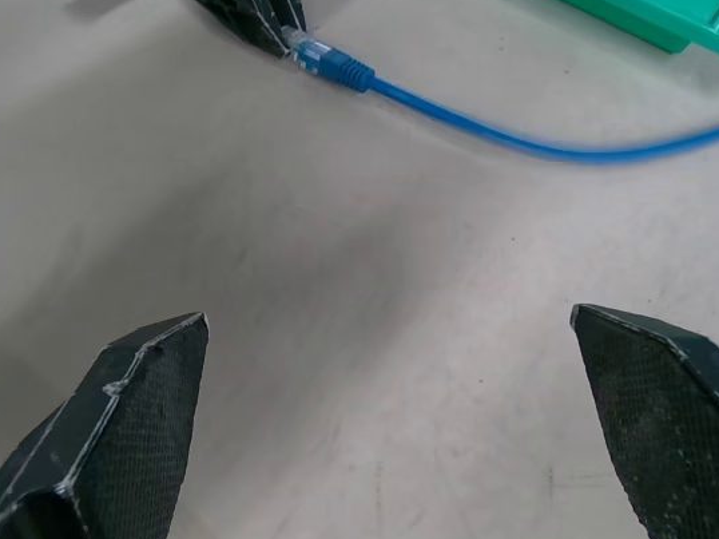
How far from the camera would you say the spot at pixel [429, 325] is? Answer: ~17.1 cm
Compute the depth of the spot at pixel [127, 496] in camera coordinates. Answer: ~6.5 cm
Say the depth of the spot at pixel [86, 218]. Answer: ~16.8 cm
Which would the camera see as farther away: the spot at pixel [126, 281] or the spot at pixel [600, 147]? Answer: The spot at pixel [600, 147]
The spot at pixel [636, 47] — depth? Answer: ~23.6 cm
